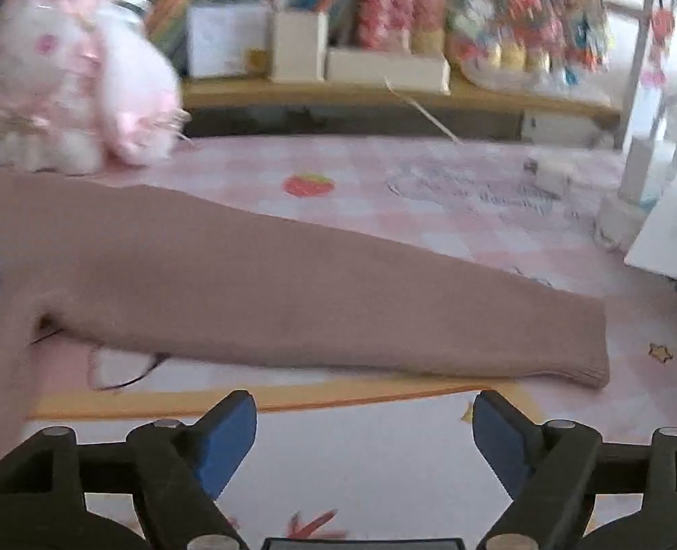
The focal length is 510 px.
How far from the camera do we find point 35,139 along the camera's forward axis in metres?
0.363

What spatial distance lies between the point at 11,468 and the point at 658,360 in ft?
0.919

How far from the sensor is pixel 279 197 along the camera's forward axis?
1.176ft

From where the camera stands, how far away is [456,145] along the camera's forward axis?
18.22 inches

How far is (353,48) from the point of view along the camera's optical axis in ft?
1.575

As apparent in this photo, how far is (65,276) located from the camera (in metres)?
0.256

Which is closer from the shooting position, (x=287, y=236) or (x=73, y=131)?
(x=287, y=236)

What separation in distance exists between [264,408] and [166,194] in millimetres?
193

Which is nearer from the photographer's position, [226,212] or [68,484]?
[68,484]

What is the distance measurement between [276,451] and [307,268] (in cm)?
12.3

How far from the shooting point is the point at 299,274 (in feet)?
0.925

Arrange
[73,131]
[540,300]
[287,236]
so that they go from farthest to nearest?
[73,131]
[287,236]
[540,300]

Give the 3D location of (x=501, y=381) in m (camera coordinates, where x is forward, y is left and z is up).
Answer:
(0.221, -0.074, -0.049)

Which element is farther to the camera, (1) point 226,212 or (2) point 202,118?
(2) point 202,118

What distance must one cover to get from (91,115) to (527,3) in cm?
43.0

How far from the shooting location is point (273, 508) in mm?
166

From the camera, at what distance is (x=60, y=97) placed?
34.6cm

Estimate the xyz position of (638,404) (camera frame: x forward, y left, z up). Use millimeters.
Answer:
(206, -142, -62)

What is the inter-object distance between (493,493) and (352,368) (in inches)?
3.32

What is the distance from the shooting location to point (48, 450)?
7.6 cm

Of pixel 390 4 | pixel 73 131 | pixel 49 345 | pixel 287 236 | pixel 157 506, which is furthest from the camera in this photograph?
pixel 390 4

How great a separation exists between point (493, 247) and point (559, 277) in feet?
0.153

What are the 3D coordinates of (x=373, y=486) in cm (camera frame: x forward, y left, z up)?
(17.5, -1.2, -7.8)
